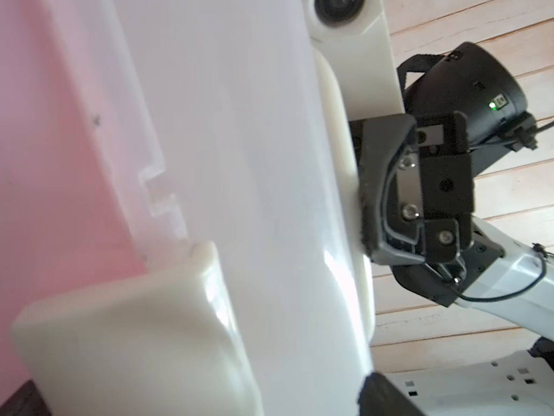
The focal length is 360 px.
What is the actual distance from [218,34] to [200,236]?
4.5 centimetres

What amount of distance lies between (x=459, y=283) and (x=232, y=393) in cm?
26.1

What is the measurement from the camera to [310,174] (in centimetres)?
10.0

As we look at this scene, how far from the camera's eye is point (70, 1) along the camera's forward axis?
0.190 ft

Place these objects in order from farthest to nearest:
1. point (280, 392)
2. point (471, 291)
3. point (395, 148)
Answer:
point (471, 291), point (395, 148), point (280, 392)

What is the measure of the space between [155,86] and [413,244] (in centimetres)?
14.0

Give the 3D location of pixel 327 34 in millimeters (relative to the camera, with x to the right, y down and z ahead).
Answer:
(23, -79, 179)

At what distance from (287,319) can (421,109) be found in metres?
0.19

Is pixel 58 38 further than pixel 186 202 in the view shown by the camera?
No

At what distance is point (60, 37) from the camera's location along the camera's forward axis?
5.9 cm

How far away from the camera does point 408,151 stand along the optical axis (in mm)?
178

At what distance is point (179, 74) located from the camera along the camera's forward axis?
0.07m

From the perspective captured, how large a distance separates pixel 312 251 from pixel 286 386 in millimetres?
43

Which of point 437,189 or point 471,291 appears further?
point 471,291

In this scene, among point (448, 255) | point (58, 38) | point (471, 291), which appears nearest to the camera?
point (58, 38)

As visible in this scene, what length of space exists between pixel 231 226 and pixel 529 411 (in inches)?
16.55

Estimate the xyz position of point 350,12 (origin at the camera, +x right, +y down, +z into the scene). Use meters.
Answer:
(0.033, -0.087, 0.176)

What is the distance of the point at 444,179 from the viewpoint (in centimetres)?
19.4

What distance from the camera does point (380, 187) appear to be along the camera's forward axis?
14.5 cm

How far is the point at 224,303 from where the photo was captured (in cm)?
8.3

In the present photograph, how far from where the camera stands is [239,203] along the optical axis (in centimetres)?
9.3

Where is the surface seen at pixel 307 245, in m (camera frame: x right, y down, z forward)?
(0.008, 0.010, 0.106)

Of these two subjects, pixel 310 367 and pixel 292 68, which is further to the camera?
pixel 310 367
